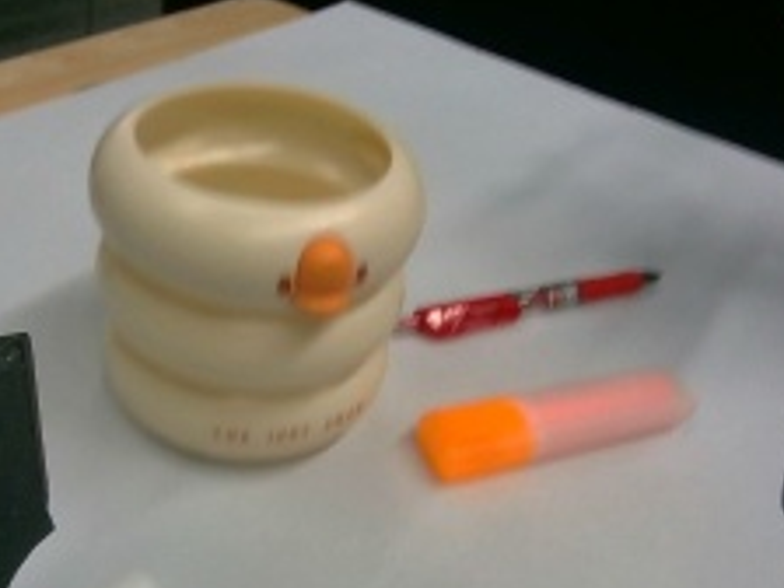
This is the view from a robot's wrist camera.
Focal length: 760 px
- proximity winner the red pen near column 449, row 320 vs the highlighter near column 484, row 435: the highlighter
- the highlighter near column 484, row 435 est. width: 2.5 cm
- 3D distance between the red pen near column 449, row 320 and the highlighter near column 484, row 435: 7.3 cm
